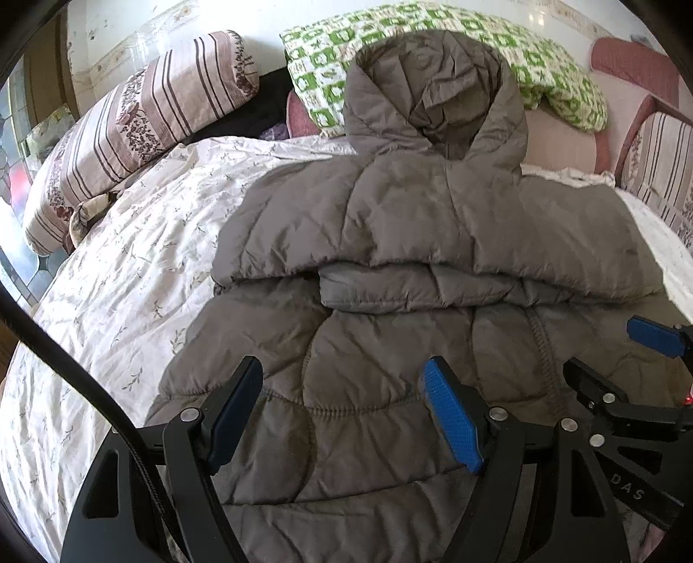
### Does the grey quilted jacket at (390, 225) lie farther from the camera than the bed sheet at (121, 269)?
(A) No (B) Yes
(A)

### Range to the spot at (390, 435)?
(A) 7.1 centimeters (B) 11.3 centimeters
(B)

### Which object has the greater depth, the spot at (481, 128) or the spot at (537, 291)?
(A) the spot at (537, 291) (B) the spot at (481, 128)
(B)

